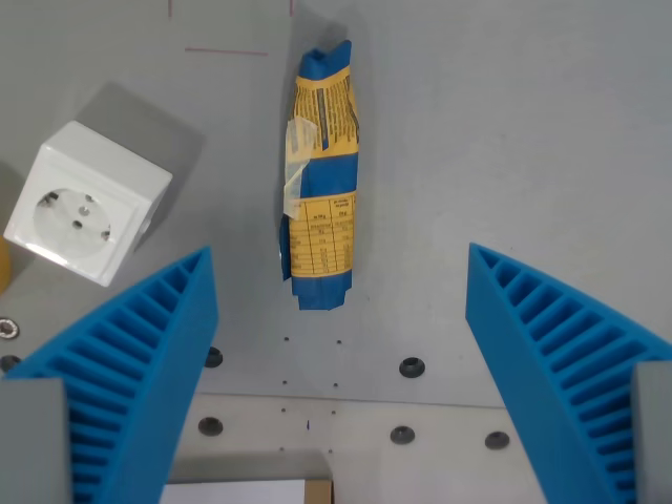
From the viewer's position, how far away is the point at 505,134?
373mm

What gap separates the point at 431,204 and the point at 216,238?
13.6cm

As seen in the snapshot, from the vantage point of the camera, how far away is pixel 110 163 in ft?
1.150

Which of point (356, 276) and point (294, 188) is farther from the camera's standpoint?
point (356, 276)

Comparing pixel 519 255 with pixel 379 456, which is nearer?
pixel 519 255

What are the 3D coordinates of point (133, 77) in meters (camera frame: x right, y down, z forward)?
(-0.115, -0.101, 0.357)

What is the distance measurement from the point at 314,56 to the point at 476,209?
0.449 feet

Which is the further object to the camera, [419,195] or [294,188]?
[419,195]

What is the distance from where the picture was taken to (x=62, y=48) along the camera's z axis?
1.147 feet

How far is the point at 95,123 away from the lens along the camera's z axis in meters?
0.368

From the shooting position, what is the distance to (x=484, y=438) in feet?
1.554

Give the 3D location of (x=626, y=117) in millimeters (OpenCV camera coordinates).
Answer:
(165, -81, 369)

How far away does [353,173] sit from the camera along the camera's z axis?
36.1cm

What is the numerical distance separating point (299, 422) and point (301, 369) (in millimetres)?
47

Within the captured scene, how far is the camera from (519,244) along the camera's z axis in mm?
405

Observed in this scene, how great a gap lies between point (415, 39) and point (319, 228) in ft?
0.383

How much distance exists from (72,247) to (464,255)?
0.235 metres

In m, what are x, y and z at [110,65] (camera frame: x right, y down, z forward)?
(-0.126, -0.107, 0.354)

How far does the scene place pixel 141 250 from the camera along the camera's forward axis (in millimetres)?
403

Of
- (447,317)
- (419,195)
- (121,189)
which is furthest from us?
(447,317)

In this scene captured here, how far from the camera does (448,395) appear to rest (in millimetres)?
456

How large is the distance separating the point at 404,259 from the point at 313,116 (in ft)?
0.389

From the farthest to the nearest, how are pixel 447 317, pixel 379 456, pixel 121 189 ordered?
pixel 379 456, pixel 447 317, pixel 121 189
